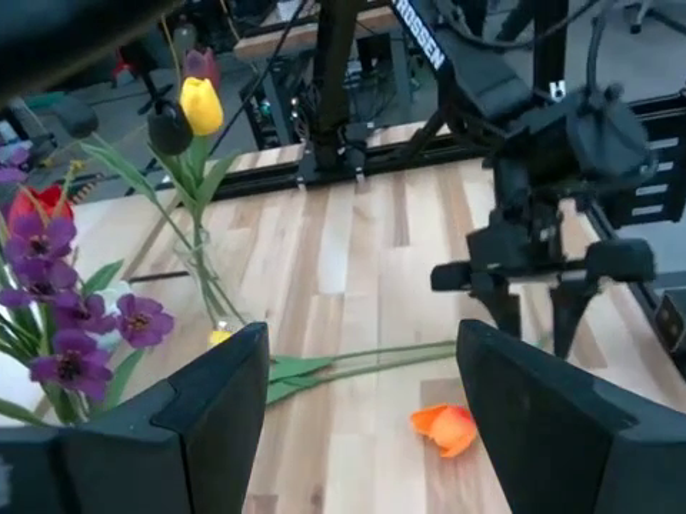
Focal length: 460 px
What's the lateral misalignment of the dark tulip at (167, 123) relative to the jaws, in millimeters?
I need to move sideways to line up with the dark tulip at (167, 123), and the move is 130 mm to the left.

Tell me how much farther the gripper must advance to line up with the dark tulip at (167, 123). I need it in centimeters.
Counting only the direction the gripper points, the dark tulip at (167, 123) is ahead of the jaw tips by 26.8 cm.

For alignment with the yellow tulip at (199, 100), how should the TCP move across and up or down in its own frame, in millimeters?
The alignment correction needed for the yellow tulip at (199, 100) in the gripper frame is 112 mm to the left and 50 mm up.

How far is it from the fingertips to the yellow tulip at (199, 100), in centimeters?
Right now, the yellow tulip at (199, 100) is 32.0 cm from the gripper tips.

